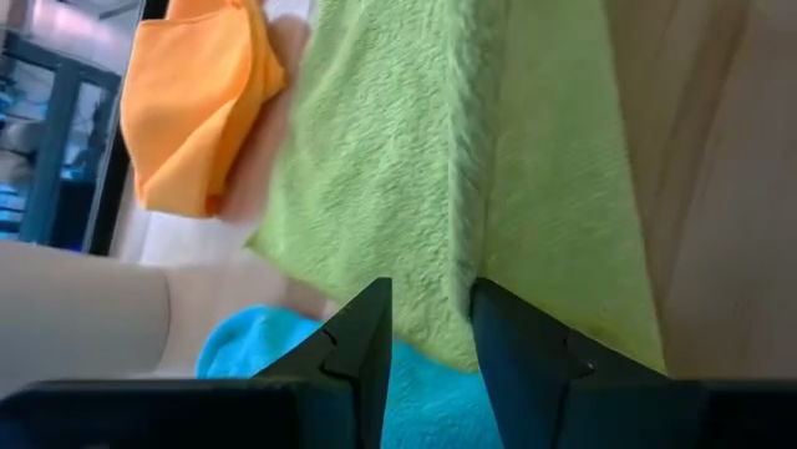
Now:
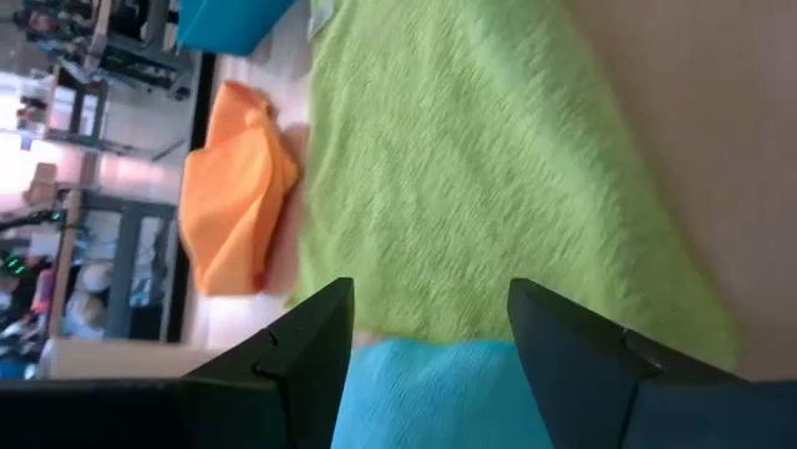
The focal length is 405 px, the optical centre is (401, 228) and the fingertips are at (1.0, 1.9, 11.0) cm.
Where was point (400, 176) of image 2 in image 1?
[429, 127]
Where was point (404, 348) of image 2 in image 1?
[408, 363]
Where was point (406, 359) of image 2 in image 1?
[410, 380]
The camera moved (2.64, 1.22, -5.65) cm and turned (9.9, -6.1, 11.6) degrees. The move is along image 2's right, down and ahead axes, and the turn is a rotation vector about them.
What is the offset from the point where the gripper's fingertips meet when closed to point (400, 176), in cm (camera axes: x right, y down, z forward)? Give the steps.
Match in image 1: (429, 127)
Lens distortion: small
Corrected for the turn = (429, 127) rotated by (-9.9, 6.1, -11.6) degrees = (458, 190)
Disparity in x = 458 - 400 = 58 px
Pixels from centre = 458 - 401 = 57 px
Depth = (focal length * move right - pixels from centre * move ahead) / disparity = (405 * 2.64 - 57 * (-5.65)) / 58 = (1069.2 - (-322.05)) / 58 = 1391.25 / 58 = 24.0 cm
Right of the camera = (x - centre x) * depth / focal length = (400 - 401) * 24.0 / 405 = -0.1 cm
Down from the camera = (y - centre y) * depth / focal length = (176 - 228) * 24.0 / 405 = -3.1 cm
Offset = (right, down, depth) - fingertips = (-0.1, -3.1, 24.0) - (1.0, 1.9, 11.0) = (-1.1, -5.0, 13.0) cm
Between the fingers? no
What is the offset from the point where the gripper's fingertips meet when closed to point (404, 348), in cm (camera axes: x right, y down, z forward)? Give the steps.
Match in image 1: (408, 363)
Lens distortion: small
Corrected for the turn = (408, 363) rotated by (-9.9, 6.1, -11.6) degrees = (490, 439)
Disparity in y = 439 - 348 = 91 px
Pixels from centre = 439 - 228 = 211 px
Depth = (focal length * move down - pixels from centre * move ahead) / disparity = (405 * 1.22 - 211 * (-5.65)) / 91 = (494.1 - (-1192.15)) / 91 = 1686.25 / 91 = 18.5 cm
Right of the camera = (x - centre x) * depth / focal length = (404 - 401) * 18.5 / 405 = 0.1 cm
Down from the camera = (y - centre y) * depth / focal length = (348 - 228) * 18.5 / 405 = 5.5 cm
Offset = (right, down, depth) - fingertips = (0.1, 5.5, 18.5) - (1.0, 1.9, 11.0) = (-0.9, 3.6, 7.5) cm
Between the fingers? no
